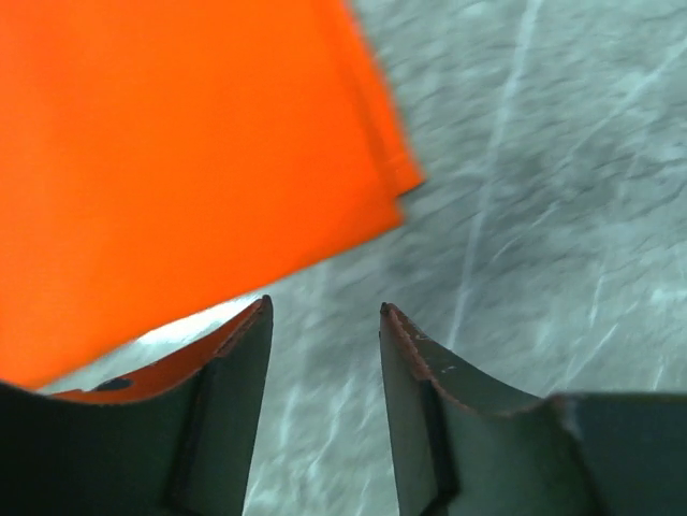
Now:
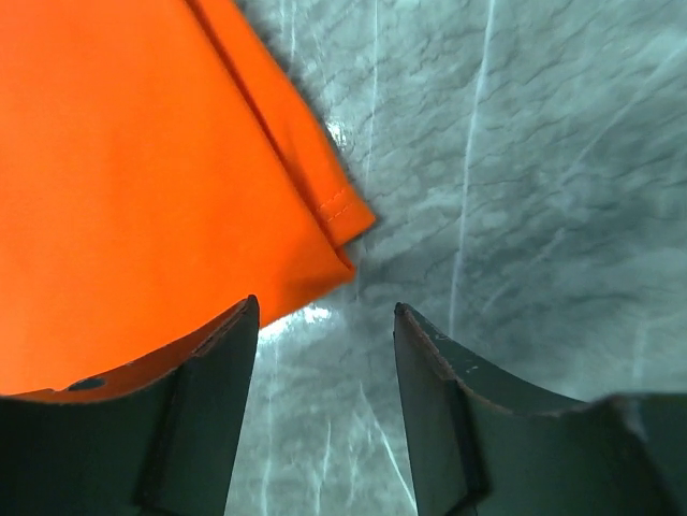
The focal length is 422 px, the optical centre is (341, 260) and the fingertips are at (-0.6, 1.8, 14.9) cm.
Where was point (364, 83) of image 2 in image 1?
[426, 70]
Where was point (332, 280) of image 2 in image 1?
[382, 225]
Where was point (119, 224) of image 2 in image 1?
[214, 155]
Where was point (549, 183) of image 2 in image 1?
[549, 167]
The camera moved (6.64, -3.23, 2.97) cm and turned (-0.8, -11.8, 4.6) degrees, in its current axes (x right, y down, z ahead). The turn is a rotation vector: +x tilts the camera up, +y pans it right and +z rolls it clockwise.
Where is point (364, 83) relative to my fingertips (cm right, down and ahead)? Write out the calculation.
In image 1: (426, 70)
Lens distortion: small
Corrected for the turn = (426, 70) rotated by (0.8, 11.8, -4.6) degrees = (505, 40)
Disparity in x = 505 - 364 = 141 px
Pixels from centre = 505 - 341 = 164 px
Depth = (focal length · move right - pixels from centre · move ahead) / disparity = (422 · 6.64 - 164 · 2.97) / 141 = (2802.08 - 487.08) / 141 = 2315 / 141 = 16.4 cm
Right of the camera = (x - centre x) · depth / focal length = (364 - 341) · 16.4 / 422 = 0.9 cm
Down from the camera = (y - centre y) · depth / focal length = (83 - 260) · 16.4 / 422 = -6.9 cm
Offset = (right, down, depth) - fingertips = (0.9, -6.9, 16.4) - (-0.6, 1.8, 14.9) = (1.5, -8.7, 1.5) cm
Between the fingers? no
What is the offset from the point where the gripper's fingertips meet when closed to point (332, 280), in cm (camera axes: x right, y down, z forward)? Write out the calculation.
In image 1: (382, 225)
Lens distortion: small
Corrected for the turn = (382, 225) rotated by (0.8, 11.8, -4.6) degrees = (469, 211)
Disparity in x = 469 - 332 = 137 px
Pixels from centre = 469 - 341 = 128 px
Depth = (focal length · move right - pixels from centre · move ahead) / disparity = (422 · 6.64 - 128 · 2.97) / 137 = (2802.08 - 380.16) / 137 = 2421.92 / 137 = 17.7 cm
Right of the camera = (x - centre x) · depth / focal length = (332 - 341) · 17.7 / 422 = -0.4 cm
Down from the camera = (y - centre y) · depth / focal length = (280 - 260) · 17.7 / 422 = 0.8 cm
Offset = (right, down, depth) - fingertips = (-0.4, 0.8, 17.7) - (-0.6, 1.8, 14.9) = (0.2, -1.0, 2.8) cm
Between the fingers? no
